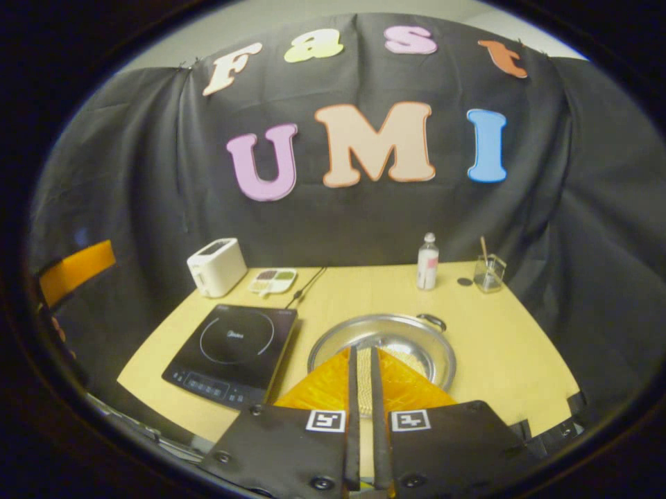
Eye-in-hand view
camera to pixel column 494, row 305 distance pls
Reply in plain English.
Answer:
Maybe 50.2 centimeters.
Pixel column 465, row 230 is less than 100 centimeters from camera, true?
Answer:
Yep.
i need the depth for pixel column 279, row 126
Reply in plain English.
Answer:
Its depth is about 66.3 centimeters.
